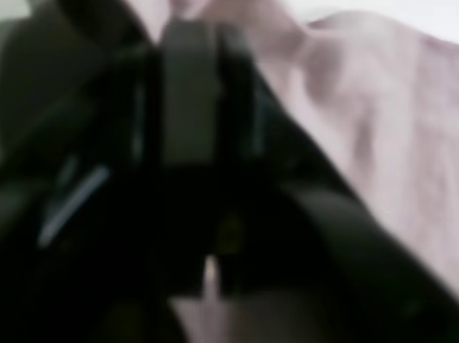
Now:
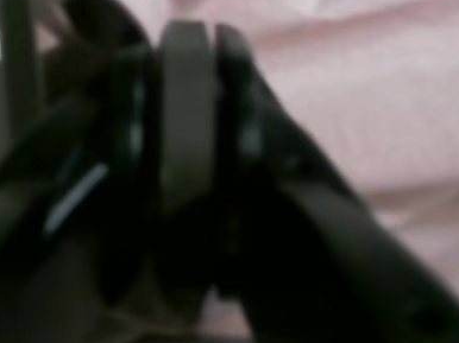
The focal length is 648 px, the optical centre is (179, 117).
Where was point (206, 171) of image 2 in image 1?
moved
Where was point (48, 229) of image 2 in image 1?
on the gripper
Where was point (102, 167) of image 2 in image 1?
on the gripper
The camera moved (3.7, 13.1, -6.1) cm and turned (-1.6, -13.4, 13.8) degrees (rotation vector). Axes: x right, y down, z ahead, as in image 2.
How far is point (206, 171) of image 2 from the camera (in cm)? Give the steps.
Match in image 1: it moved, so can't triangulate
Depth ≈ 9.6 cm
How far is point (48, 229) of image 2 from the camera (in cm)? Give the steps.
Match in image 1: it moves with the camera, so can't triangulate
Depth ≈ 7.9 cm
